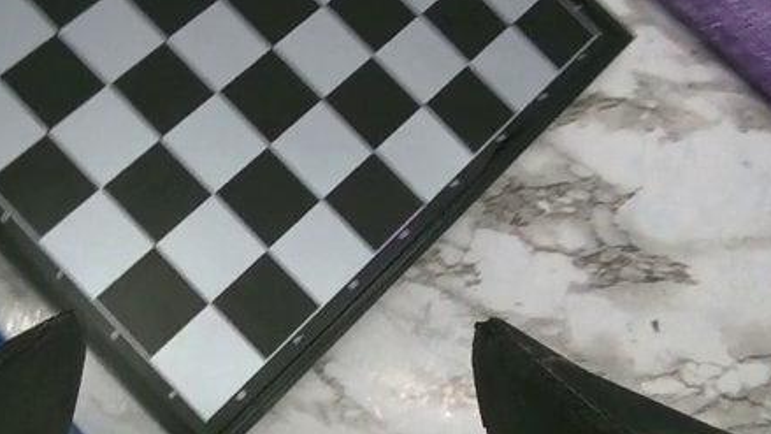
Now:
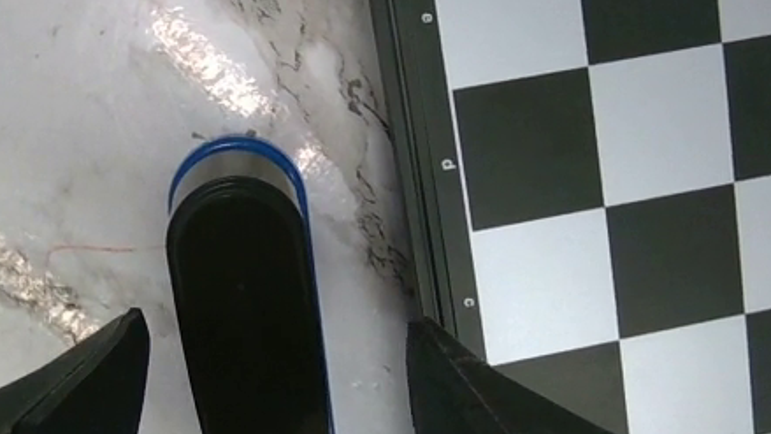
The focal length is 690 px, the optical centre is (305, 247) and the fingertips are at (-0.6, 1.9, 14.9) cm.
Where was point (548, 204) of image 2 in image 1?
[70, 204]
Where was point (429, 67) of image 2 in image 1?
out of view
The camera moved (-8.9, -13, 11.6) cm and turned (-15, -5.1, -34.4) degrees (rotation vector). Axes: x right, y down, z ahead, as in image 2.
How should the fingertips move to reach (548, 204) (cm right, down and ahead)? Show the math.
Same point in image 1: (70, 204)
Lens distortion: small
Corrected for the turn = (70, 204) rotated by (15, 5.1, 34.4) degrees = (241, -88)
Shift in x = 241 - 548 = -307 px
Pixels from centre = 241 - 305 = -64 px
Depth = (focal length × move right - pixels from centre × move ahead) / shift = (690 × (-8.9) - (-64) × 11.6) / (-307) = (-6141 - (-742.4)) / (-307) = -5398.6 / (-307) = 17.6 cm
Right of the camera = (x - centre x) × depth / focal length = (548 - 305) × 17.6 / 690 = 6.2 cm
Down from the camera = (y - centre y) × depth / focal length = (204 - 247) × 17.6 / 690 = -1.1 cm
Offset = (right, down, depth) - fingertips = (6.2, -1.1, 17.6) - (-0.6, 1.9, 14.9) = (6.8, -3.0, 2.7) cm
Is that point where the fingertips would close? no
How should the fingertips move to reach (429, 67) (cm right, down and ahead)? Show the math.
Same point in image 1: out of view, so can't triangulate
Depth by eye ≈ 16.8 cm
Right of the camera = (x - centre x) × depth / focal length = (429 - 305) × 16.8 / 690 = 3.0 cm
Down from the camera = (y - centre y) × depth / focal length = (67 - 247) × 16.8 / 690 = -4.4 cm
Offset = (right, down, depth) - fingertips = (3.0, -4.4, 16.8) - (-0.6, 1.9, 14.9) = (3.6, -6.3, 1.9) cm
Is that point where the fingertips would close? no
